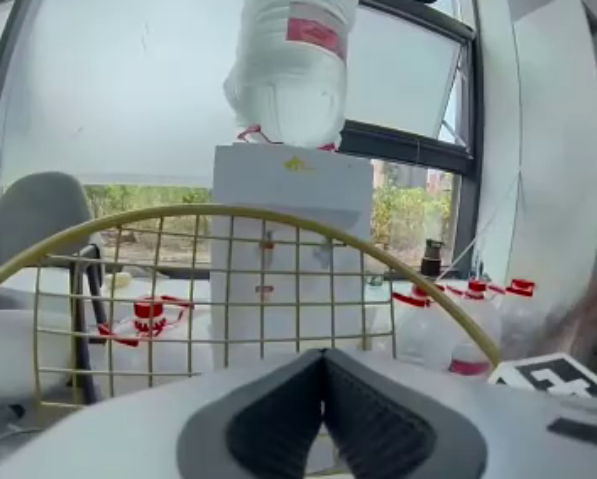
**Question:** Give me the depth of the spot at pixel (246, 298). Answer in inches. Just the number.
**Answer:** 18.6

**Question:** Guess how far the spot at pixel (207, 183) is from the lens. Answer in inches. Just the number.
**Answer:** 42.4

**Question:** The spot at pixel (465, 26) is how far from the camera? Answer in inches. Just the number.
**Answer:** 41.5

**Question:** Is the spot at pixel (454, 143) or is the spot at pixel (146, 92) the farther one from the camera?
**Answer:** spot at pixel (454, 143)

**Question:** From where this photo was taken, how far away is the spot at pixel (411, 247)? Answer in inches. Just the number.
**Answer:** 54.1

**Question:** is the camera less than 20 inches away from the spot at pixel (134, 154)
Answer yes or no.
**Answer:** No

